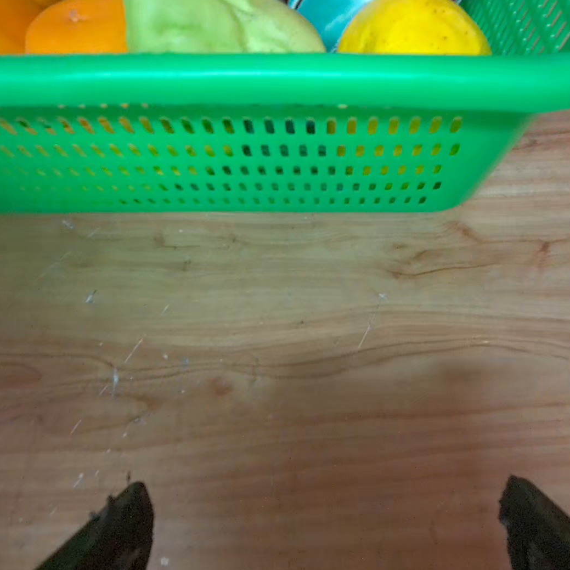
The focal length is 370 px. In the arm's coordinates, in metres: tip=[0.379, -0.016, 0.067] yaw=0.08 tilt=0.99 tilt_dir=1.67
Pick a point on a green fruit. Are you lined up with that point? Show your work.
Green fruit: pixel (196, 12)
Spot straight below the gripper: (336, 511)
Offset right in the picture ~ -0.059 m
Offset up in the picture ~ 0.168 m
Picture right, in the arm's axes = (cos(yaw), sin(yaw)) = (cos(0.08), sin(0.08)) = (0.997, 0.080)
Picture up, in the arm's axes = (-sin(yaw), cos(yaw)) = (-0.080, 0.997)
Move = offset right * picture right + offset up * picture up = -0.059 * (0.997, 0.080) + 0.168 * (-0.080, 0.997) = (-0.072, 0.163) m
New position = tip + move = (0.379, -0.016) + (-0.072, 0.163) = (0.307, 0.147) m
Distance to move = sqrt((-0.072)**2 + 0.163**2) = 0.178 m
Lined up (within 0.02 m)? 0.178 >= 0.02, so no
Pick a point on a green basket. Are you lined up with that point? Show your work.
Green basket: pixel (130, 133)
Spot straight below the gripper: (336, 511)
Offset right in the picture ~ -0.078 m
Offset up in the picture ~ 0.115 m
Picture right, in the arm's axes = (cos(yaw), sin(yaw)) = (cos(0.08), sin(0.08)) = (0.997, 0.080)
Picture up, in the arm's axes = (-sin(yaw), cos(yaw)) = (-0.080, 0.997)
Move = offset right * picture right + offset up * picture up = -0.078 * (0.997, 0.080) + 0.115 * (-0.080, 0.997) = (-0.087, 0.108) m
New position = tip + move = (0.379, -0.016) + (-0.087, 0.108) = (0.292, 0.092) m
Distance to move = sqrt((-0.087)**2 + 0.108**2) = 0.139 m
Lined up (within 0.02 m)? 0.139 >= 0.02, so no
